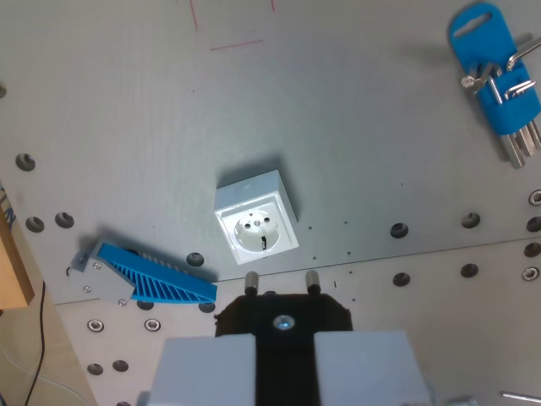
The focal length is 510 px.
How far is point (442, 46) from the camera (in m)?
0.431
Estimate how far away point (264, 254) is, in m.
0.470
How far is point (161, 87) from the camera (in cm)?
44.4
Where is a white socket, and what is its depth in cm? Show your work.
Location: (252, 207)
Edges: (243, 180), (268, 256)
Size in the image = sqrt((268 - 243)**2 + (256 - 180)**2) = 80 px
True size ~ 7.4 cm
Depth = focal length * true size / size in the image = 510 * 7.4 / 80 = 47.2 cm
